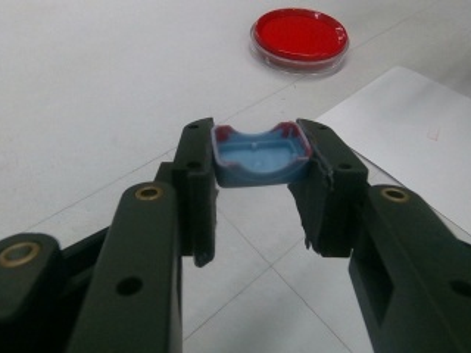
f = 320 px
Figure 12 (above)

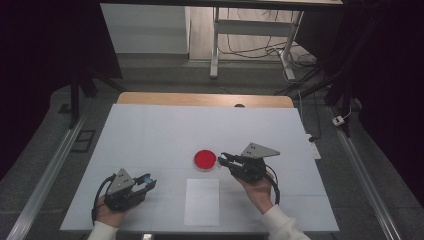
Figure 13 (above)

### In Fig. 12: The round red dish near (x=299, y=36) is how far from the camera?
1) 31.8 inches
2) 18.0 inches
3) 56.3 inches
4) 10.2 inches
4) 10.2 inches

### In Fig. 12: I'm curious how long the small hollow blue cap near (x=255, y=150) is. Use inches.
0.9 inches

